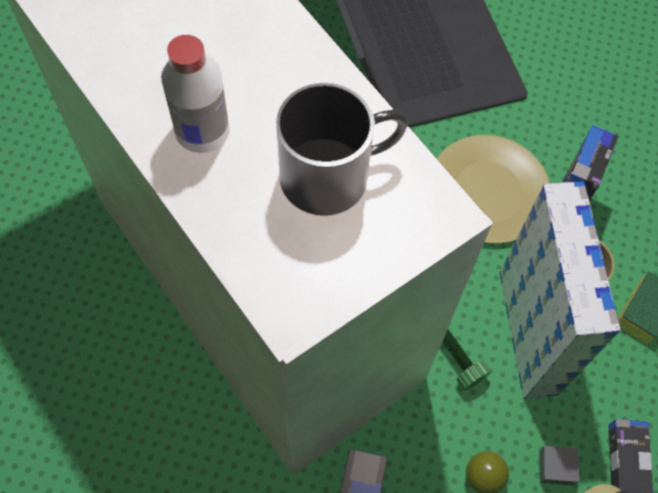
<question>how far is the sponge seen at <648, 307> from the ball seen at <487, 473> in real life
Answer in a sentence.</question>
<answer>Going straight from the ball seen at <487, 473> to the sponge seen at <648, 307> covers 0.35m.</answer>
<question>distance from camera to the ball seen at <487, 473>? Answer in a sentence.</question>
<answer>Seen from the camera, the ball seen at <487, 473> lies at a depth of 1.11m.</answer>
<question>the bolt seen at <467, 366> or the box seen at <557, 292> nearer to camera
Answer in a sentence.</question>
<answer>Of the bolt seen at <467, 366> and the box seen at <557, 292>, the camera is closer to the box.</answer>
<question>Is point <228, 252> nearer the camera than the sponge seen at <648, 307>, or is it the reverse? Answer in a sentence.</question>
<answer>Measured from the camera, the closer of point <228, 252> and the sponge seen at <648, 307> is point <228, 252>.</answer>
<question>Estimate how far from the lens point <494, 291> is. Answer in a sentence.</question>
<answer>Relative to the camera, point <494, 291> sits at a depth of 1.28m.</answer>
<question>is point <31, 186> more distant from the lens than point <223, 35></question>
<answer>yep</answer>
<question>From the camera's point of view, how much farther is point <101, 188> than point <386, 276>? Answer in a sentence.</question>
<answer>The camera's distance to point <101, 188> is greater than its distance to point <386, 276> by 0.46m.</answer>
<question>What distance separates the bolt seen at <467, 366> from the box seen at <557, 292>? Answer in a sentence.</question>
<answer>The direct distance between the bolt seen at <467, 366> and the box seen at <557, 292> works out to 0.23m.</answer>
